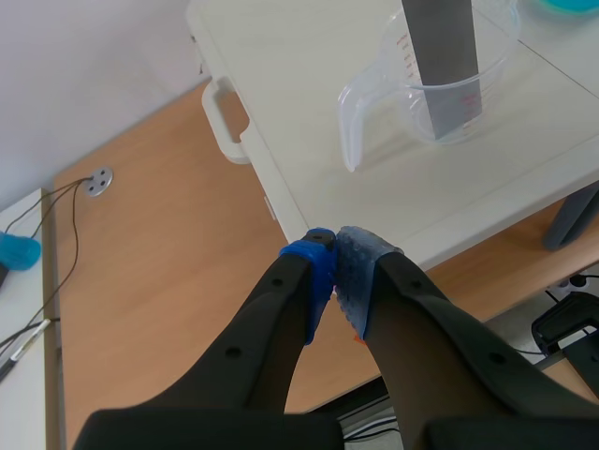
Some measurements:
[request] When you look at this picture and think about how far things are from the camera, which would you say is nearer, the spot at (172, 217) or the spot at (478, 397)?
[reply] the spot at (478, 397)
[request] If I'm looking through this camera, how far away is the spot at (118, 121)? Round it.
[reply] 0.81 m
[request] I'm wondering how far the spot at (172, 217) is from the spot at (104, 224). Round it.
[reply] 0.16 m
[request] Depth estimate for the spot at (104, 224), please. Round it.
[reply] 0.72 m
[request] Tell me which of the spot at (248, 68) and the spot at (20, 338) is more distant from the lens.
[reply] the spot at (20, 338)
